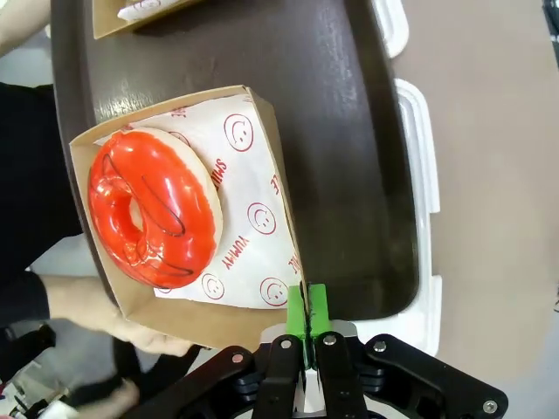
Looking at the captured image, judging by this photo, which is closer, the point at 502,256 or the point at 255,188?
the point at 255,188

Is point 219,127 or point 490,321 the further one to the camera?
point 490,321

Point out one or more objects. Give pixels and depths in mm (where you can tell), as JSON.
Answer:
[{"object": "red glazed donut", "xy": [153, 209], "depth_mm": 140}, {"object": "cardboard box", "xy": [263, 130]}]

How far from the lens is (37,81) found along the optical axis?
5.242 ft

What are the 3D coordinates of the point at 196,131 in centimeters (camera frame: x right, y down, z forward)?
(-4.3, -4.3, 15.8)

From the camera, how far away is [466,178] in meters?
0.385

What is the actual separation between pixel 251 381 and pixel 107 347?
2.811 metres

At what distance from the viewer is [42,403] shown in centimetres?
264.6

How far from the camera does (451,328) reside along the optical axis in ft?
1.497

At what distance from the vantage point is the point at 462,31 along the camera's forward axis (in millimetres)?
326

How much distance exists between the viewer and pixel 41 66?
1.562 m

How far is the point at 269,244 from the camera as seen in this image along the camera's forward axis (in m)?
0.174

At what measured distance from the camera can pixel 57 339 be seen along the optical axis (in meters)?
2.574

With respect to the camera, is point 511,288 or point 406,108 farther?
point 511,288

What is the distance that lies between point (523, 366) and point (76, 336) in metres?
3.204

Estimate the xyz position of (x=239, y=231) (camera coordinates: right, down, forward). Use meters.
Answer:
(-0.022, 0.010, 0.176)

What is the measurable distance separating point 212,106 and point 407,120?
30.7 centimetres

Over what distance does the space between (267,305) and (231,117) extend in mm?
114
